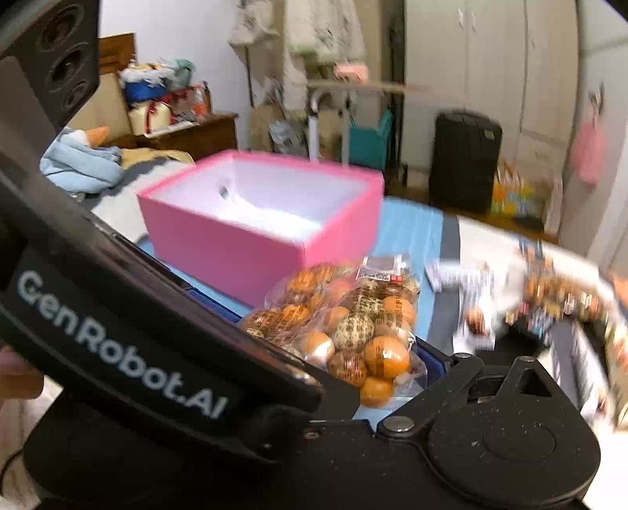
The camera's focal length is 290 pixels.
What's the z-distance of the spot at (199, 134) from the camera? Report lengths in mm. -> Around 1131 mm.
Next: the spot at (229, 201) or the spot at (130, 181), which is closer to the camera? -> The spot at (229, 201).
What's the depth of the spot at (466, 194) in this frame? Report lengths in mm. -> Around 1407 mm.
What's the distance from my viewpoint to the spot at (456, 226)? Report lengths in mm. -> Around 484 mm.
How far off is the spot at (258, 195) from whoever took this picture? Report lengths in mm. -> Around 544 mm.
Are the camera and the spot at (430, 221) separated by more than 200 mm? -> Yes.
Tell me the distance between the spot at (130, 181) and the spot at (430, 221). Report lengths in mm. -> Around 836 mm.
